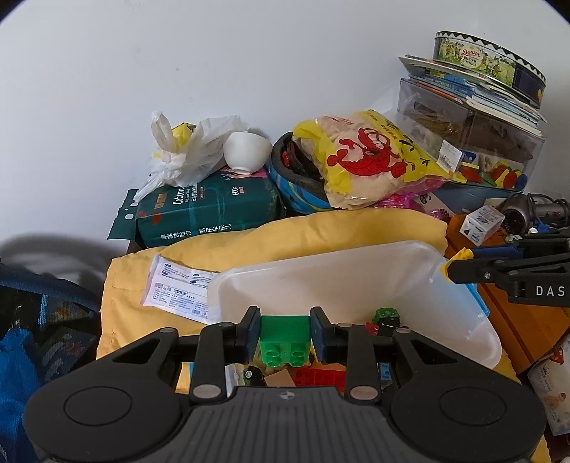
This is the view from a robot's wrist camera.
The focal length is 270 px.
Q1. Compare the depth of the surface at (165, 93) and the green brick at (283, 339); which is closer to the camera?
A1. The green brick at (283, 339) is in front.

Q2. need distance the surface at (165, 93) to the surface at (409, 187)
Roughly is fine.
A2. It's about 52 cm.

Q3. Need depth of the surface at (72, 254) from the camera. Roughly is fine.
A3. Approximately 64 cm.

Q4. Which one is farther, camera-wise: the surface at (85, 321) or the surface at (409, 187)?
A4. The surface at (85, 321), it's more distant.

Q5. Quick check: how far is the green brick at (283, 339) from the surface at (315, 109)? Roughly is fine.
A5. It's about 57 cm.

Q6. The surface at (85, 321) and the surface at (264, 225): distance? Roughly is fine.
A6. Estimated: 61 cm.

Q7. How far is the surface at (72, 254) from the surface at (471, 296)? Roughly is fine.
A7. About 96 cm, straight-line.

Q8. I need to know which of the surface at (315, 109) and the surface at (471, 296) is farther from the camera.
A8. That would be the surface at (315, 109).

